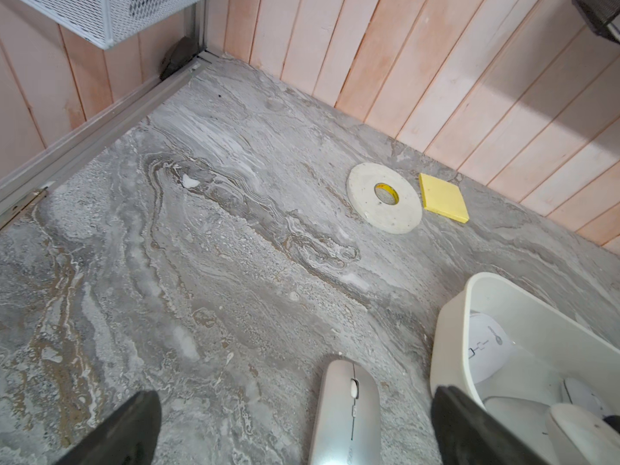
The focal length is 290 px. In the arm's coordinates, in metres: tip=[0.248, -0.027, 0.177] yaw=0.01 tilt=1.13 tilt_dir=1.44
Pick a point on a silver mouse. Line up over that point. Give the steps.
Silver mouse: pixel (345, 451)
Spot straight below the gripper: (232, 437)
Offset right in the image ≈ 0.083 m
Offset up in the image ≈ -0.009 m
Image right, in the arm's axes = (cos(yaw), sin(yaw)) = (cos(0.01), sin(0.01)) = (1.000, 0.010)
Image up, in the arm's axes = (-sin(yaw), cos(yaw)) = (-0.010, 1.000)
Move = offset right × image right + offset up × image up = 0.083 × (1.000, 0.010) + (-0.009) × (-0.010, 1.000) = (0.083, -0.008) m
New position = tip + move = (0.248, -0.027) + (0.083, -0.008) = (0.331, -0.035) m
Distance to move = √(0.083² + (-0.008)²) = 0.083 m
Lined up already (within 0.02 m)? 0.083 ≥ 0.02, so no
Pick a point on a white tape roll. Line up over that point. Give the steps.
White tape roll: pixel (394, 214)
Spot straight below the gripper: (232, 437)
Offset right in the image ≈ 0.195 m
Offset up in the image ≈ 0.251 m
Image right, in the arm's axes = (cos(yaw), sin(yaw)) = (cos(0.01), sin(0.01)) = (1.000, 0.010)
Image up, in the arm's axes = (-sin(yaw), cos(yaw)) = (-0.010, 1.000)
Move = offset right × image right + offset up × image up = 0.195 × (1.000, 0.010) + 0.251 × (-0.010, 1.000) = (0.192, 0.253) m
New position = tip + move = (0.248, -0.027) + (0.192, 0.253) = (0.440, 0.226) m
Distance to move = √(0.192² + 0.253²) = 0.318 m
Lined up already (within 0.02 m)? 0.318 ≥ 0.02, so no
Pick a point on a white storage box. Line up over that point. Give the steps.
White storage box: pixel (540, 329)
Spot straight below the gripper: (232, 437)
Offset right in the image ≈ 0.335 m
Offset up in the image ≈ 0.101 m
Image right, in the arm's axes = (cos(yaw), sin(yaw)) = (cos(0.01), sin(0.01)) = (1.000, 0.010)
Image up, in the arm's axes = (-sin(yaw), cos(yaw)) = (-0.010, 1.000)
Move = offset right × image right + offset up × image up = 0.335 × (1.000, 0.010) + 0.101 × (-0.010, 1.000) = (0.334, 0.104) m
New position = tip + move = (0.248, -0.027) + (0.334, 0.104) = (0.582, 0.077) m
Distance to move = √(0.334² + 0.104²) = 0.350 m
Lined up already (within 0.02 m)? 0.350 ≥ 0.02, so no
